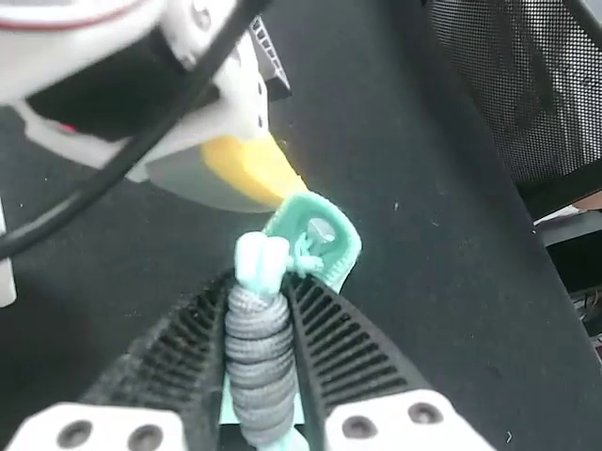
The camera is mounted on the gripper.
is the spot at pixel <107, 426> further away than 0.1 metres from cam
no
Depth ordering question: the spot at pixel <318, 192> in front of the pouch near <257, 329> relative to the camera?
no
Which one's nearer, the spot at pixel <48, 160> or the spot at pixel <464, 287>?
the spot at pixel <48, 160>
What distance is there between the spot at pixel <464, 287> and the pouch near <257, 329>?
0.295 metres
